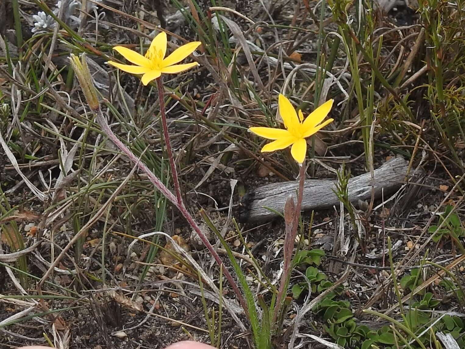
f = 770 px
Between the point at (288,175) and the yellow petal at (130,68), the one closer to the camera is the yellow petal at (130,68).
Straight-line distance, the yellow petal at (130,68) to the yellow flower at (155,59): 1.1 cm.
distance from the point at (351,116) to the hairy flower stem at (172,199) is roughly 17.3 cm
